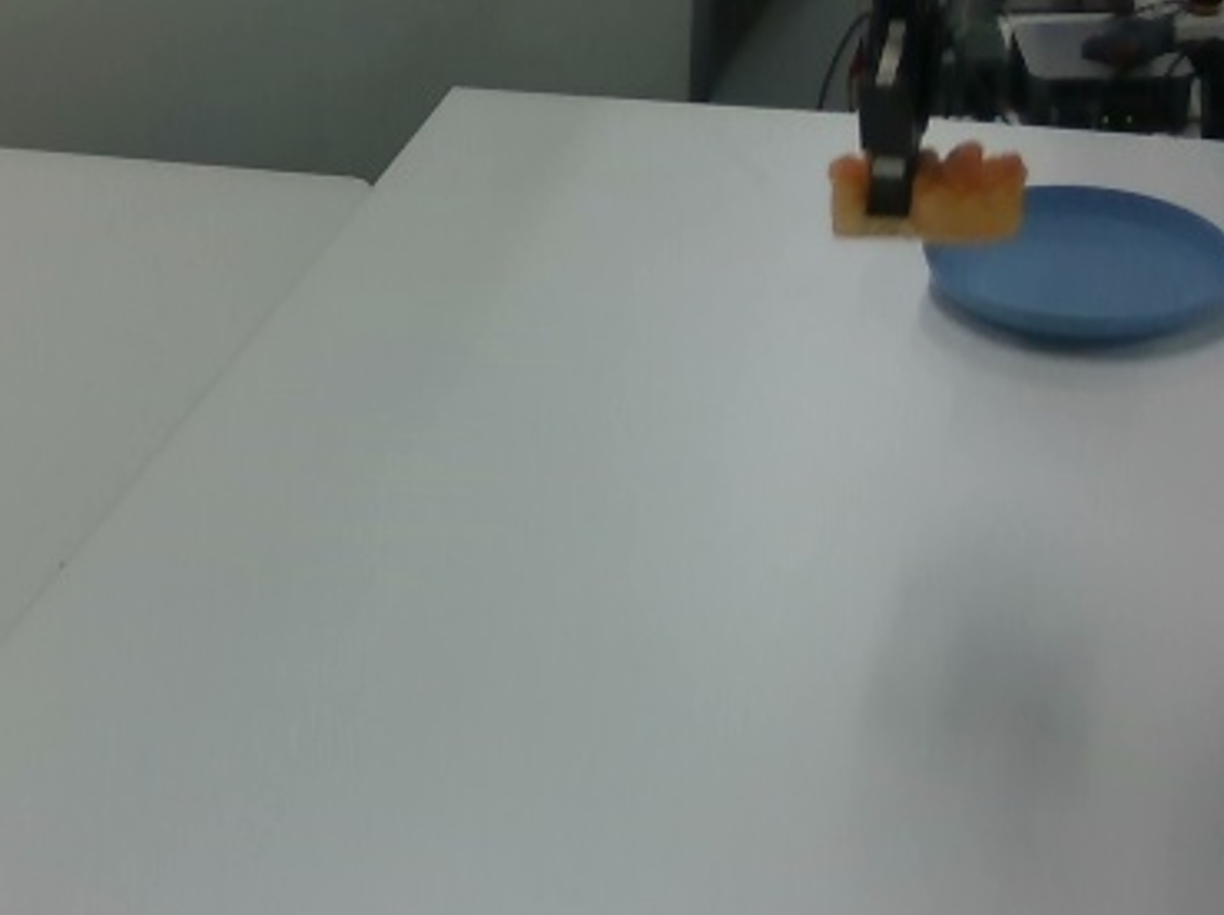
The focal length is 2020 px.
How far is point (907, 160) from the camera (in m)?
1.10
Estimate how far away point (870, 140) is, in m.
1.07
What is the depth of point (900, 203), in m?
1.11
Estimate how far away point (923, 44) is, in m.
1.05
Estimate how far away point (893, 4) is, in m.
1.03
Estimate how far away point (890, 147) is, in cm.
107.4
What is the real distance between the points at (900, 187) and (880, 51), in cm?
8.5
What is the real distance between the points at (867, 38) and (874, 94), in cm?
4.5
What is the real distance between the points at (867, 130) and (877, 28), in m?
0.05
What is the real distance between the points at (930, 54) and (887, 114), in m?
0.04
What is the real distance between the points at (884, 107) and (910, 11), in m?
0.05
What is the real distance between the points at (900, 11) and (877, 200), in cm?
11.2
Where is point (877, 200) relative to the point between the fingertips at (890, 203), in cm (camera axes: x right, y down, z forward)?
-1.2, 0.2, -1.8
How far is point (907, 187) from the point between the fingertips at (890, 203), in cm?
2.2
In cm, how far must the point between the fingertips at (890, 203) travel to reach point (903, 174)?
2.7
